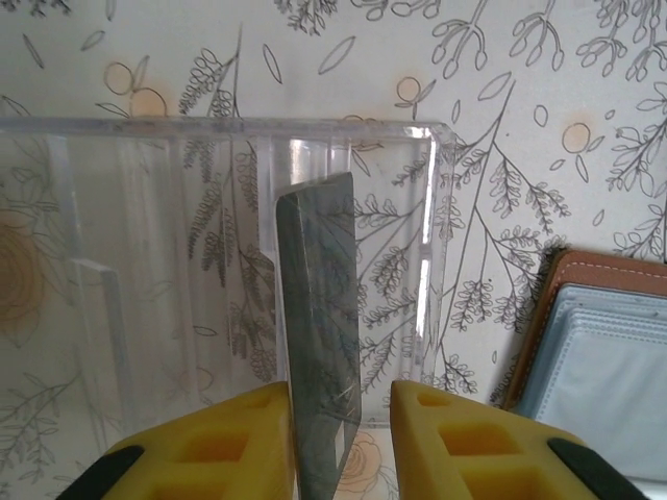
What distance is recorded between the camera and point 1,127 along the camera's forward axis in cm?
11.7

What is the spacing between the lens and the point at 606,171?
12.8 centimetres

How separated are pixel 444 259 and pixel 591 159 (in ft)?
0.182

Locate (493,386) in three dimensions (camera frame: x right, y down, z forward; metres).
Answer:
(0.058, 0.050, 0.148)

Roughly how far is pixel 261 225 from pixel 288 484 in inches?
2.92

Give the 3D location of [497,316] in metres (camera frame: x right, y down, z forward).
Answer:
(0.056, 0.023, 0.141)

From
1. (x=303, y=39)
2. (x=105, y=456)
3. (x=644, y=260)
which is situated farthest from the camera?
(x=644, y=260)

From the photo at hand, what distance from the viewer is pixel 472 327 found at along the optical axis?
0.464 feet

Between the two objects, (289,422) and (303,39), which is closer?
(289,422)

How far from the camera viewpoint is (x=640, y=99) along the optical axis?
12.3 centimetres

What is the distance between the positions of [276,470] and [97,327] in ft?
0.322

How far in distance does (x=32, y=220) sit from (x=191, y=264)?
50 millimetres

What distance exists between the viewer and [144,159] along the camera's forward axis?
0.121 metres

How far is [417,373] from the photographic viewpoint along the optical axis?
145mm

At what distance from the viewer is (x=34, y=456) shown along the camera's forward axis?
0.148 metres

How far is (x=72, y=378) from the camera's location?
0.140 m

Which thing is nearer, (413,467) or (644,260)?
(413,467)
